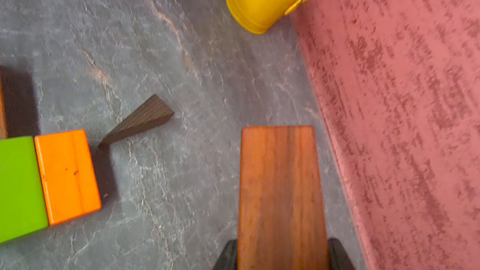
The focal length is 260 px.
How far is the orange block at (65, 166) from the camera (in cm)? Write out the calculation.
Actual span ≈ 5.9 cm
Opposite edges: (59, 133), (76, 217)
Apparent span = √((76 − 59)² + (217 − 133)²) = 86 px
Distance from the camera = focal length × actual span / apparent span = 260 × 5.9 / 86 = 17.8 cm
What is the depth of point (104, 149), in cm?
23.4
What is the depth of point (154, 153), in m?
0.262
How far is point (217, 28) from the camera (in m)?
0.389
